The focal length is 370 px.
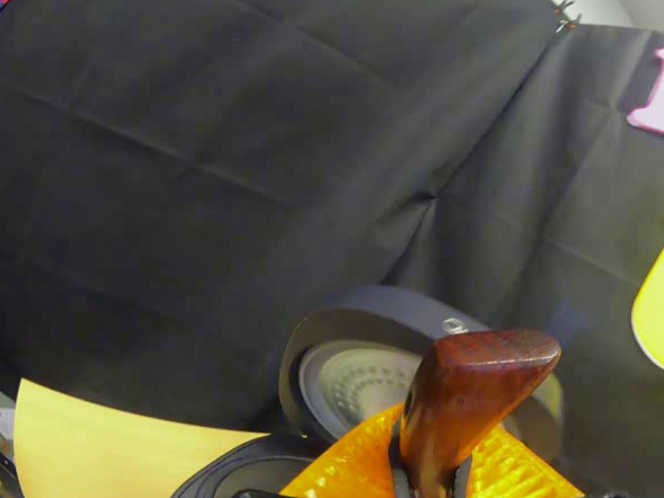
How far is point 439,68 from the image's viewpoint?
911 mm

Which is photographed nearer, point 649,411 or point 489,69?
point 649,411

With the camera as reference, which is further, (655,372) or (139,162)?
(139,162)

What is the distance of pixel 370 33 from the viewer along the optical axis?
0.801 meters

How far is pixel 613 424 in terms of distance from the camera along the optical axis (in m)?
0.382

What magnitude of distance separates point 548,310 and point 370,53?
830mm

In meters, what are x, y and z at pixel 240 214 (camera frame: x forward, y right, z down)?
(0.885, -0.232, -0.095)

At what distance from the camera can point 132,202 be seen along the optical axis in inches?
30.57

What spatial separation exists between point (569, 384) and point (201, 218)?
0.884 metres

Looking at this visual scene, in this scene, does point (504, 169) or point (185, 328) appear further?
point (185, 328)

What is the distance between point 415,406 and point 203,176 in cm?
84.1

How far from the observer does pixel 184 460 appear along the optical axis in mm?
393

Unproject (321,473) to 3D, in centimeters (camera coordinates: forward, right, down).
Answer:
(8.9, -0.8, 7.5)

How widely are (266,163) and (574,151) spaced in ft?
2.380

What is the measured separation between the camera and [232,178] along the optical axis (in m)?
0.845

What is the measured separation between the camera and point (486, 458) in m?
0.088

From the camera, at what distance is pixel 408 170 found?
0.900m

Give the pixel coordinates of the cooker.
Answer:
(238,491)
